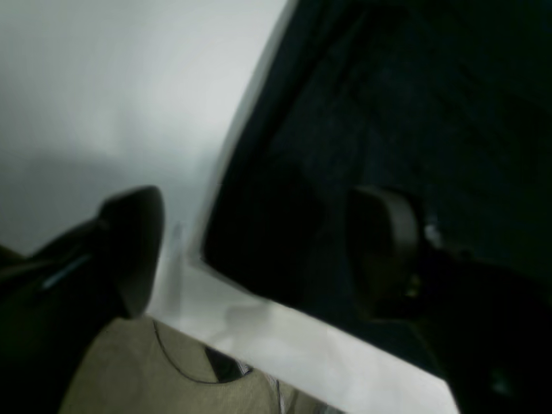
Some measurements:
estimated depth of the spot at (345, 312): 13.9 cm
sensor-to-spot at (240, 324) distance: 13.8 cm
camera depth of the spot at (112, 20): 15.0 cm
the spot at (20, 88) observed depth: 14.8 cm
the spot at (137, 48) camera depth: 14.9 cm
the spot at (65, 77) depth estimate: 14.8 cm
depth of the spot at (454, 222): 15.0 cm
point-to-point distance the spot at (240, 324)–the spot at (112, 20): 15.9 cm
